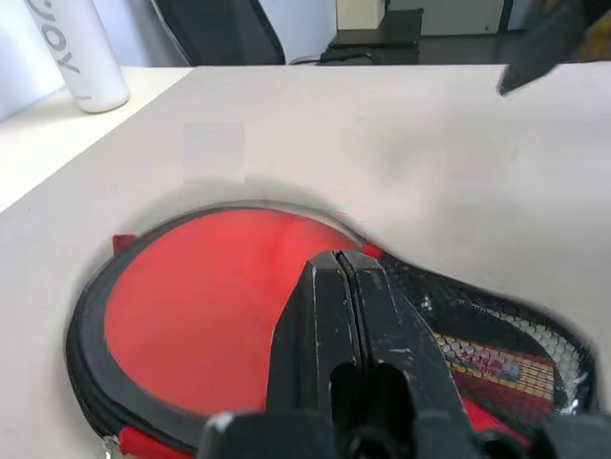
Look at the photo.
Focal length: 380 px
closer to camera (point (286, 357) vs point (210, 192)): Point (286, 357)
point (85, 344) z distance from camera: 0.201 m
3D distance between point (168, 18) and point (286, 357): 0.917 m
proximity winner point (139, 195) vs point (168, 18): Point (139, 195)
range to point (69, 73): 0.537 m
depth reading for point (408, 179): 0.328 m
